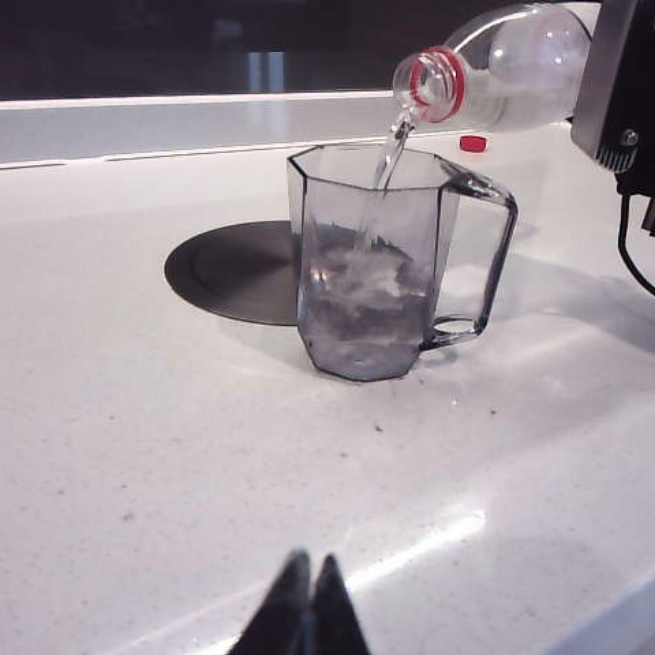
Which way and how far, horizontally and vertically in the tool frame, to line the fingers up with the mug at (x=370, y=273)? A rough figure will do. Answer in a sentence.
Aligning the claw with the mug at (x=370, y=273) in the tool frame takes 1 centimetre right and 4 centimetres down.
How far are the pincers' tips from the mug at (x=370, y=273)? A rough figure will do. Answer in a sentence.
The distance separating the mug at (x=370, y=273) from the fingertips is 20 centimetres.
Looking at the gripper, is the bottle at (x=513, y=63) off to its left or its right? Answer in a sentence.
Relative to the gripper, the bottle at (x=513, y=63) is on the right.
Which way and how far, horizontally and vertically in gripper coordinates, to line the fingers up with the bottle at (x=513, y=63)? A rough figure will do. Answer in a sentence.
To center the bottle at (x=513, y=63) on the tool axis, the gripper moves 7 centimetres right and 5 centimetres up.
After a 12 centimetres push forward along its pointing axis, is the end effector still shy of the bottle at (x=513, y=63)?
yes
